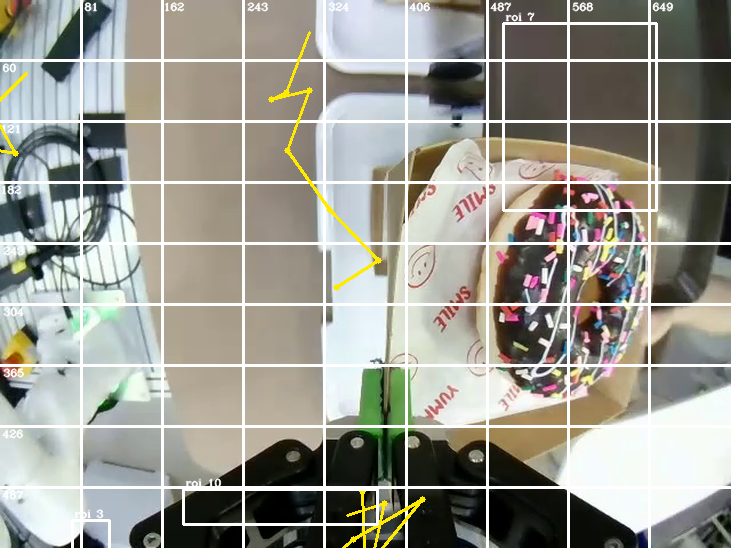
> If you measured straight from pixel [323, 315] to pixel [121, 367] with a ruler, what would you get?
41.9 centimetres
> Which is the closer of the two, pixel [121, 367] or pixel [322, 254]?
pixel [322, 254]
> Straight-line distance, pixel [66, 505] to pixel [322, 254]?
49.8 centimetres
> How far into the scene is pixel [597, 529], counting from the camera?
6.9 centimetres
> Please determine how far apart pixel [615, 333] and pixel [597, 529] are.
11.2 centimetres
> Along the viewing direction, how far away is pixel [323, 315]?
55.1 centimetres
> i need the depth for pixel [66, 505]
39.5 centimetres
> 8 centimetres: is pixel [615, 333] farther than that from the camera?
yes
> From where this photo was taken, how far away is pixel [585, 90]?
29.2 centimetres
